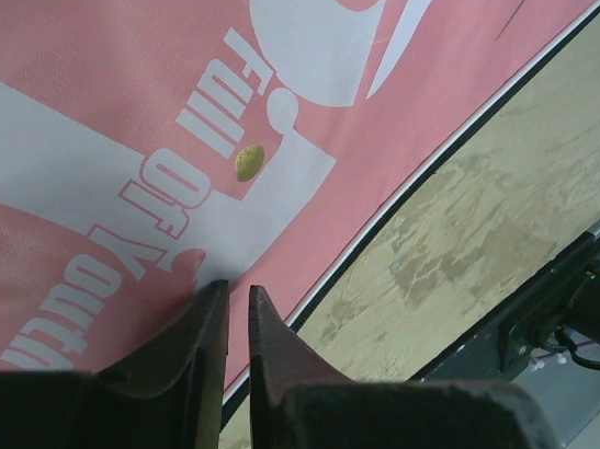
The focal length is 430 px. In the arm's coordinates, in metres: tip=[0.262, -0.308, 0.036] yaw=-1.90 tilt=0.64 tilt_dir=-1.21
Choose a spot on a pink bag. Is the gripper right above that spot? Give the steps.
Pink bag: at (150, 127)
Spot straight below the gripper: (225, 277)
Error right in the picture ≈ -0.023 m
Error up in the picture ≈ 0.059 m
Picture right, in the arm's axes = (cos(yaw), sin(yaw)) = (cos(-1.90), sin(-1.90)) = (-0.323, -0.946)
Picture up, in the arm's axes = (-sin(yaw), cos(yaw)) = (0.946, -0.323)
Move = error right × picture right + error up × picture up = -0.023 × (-0.323, -0.946) + 0.059 × (0.946, -0.323) = (0.063, 0.003) m
Target = tip + move = (0.262, -0.308) + (0.063, 0.003) = (0.325, -0.305) m
Distance to move = √(0.063² + 0.003²) = 0.063 m
Lined up (within 0.02 m)? 0.063 ≥ 0.02, so no
